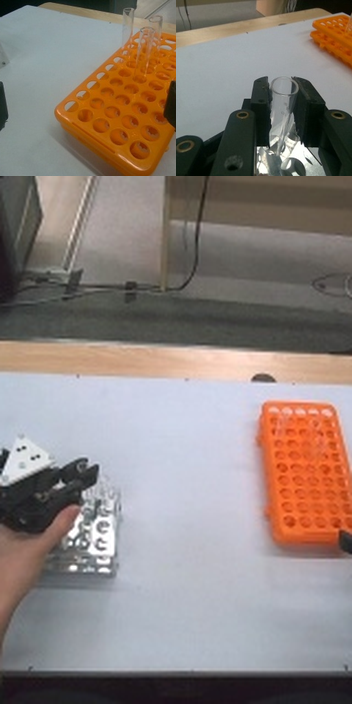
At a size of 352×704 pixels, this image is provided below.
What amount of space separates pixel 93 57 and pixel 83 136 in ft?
0.691

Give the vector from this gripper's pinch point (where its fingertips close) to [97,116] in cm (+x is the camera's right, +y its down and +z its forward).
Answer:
(1.2, 2.7, 7.3)

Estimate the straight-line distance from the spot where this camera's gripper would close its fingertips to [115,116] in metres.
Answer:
0.090

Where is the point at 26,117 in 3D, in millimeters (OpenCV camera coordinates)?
(-100, 48, 250)

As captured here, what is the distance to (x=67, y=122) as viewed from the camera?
185 millimetres

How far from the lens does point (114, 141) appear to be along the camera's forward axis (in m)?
0.169

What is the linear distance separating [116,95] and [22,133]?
0.485 feet

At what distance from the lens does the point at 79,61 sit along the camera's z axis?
0.342 m

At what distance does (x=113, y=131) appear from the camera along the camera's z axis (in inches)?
6.84

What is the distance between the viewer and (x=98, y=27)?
44.4 cm

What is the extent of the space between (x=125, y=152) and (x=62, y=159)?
0.087 metres

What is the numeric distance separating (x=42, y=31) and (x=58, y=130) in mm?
337

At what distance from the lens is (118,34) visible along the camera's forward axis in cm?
40.8

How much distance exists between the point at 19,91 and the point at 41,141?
0.120 m

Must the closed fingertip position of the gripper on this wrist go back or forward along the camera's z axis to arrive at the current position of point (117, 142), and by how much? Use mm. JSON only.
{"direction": "forward", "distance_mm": 55}

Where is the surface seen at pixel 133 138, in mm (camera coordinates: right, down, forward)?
(46, 51, 166)

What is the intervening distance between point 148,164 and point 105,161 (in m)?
0.063

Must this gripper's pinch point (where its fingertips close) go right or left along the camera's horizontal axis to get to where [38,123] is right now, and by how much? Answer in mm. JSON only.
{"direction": "left", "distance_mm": 76}

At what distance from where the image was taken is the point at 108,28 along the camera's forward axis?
0.437m

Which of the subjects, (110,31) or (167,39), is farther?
(110,31)

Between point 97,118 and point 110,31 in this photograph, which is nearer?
point 97,118

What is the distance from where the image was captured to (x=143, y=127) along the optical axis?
17.6 centimetres

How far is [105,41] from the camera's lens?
391 millimetres

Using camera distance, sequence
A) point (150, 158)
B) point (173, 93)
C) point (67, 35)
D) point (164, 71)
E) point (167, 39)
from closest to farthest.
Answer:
point (173, 93), point (150, 158), point (164, 71), point (167, 39), point (67, 35)

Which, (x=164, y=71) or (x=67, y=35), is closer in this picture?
(x=164, y=71)

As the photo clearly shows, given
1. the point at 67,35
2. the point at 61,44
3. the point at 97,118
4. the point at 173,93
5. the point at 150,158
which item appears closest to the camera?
the point at 173,93

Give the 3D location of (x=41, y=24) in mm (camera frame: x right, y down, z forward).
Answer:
(-148, -201, 492)
